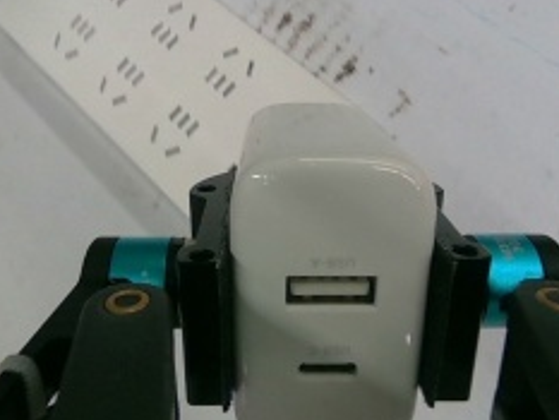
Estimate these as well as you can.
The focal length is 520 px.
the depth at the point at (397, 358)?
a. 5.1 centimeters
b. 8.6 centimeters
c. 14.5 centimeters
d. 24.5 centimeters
b
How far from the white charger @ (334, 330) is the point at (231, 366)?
1.8 centimeters
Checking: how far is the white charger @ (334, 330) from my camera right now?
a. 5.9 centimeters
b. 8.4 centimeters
b
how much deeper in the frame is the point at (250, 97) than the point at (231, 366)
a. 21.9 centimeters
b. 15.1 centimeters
b
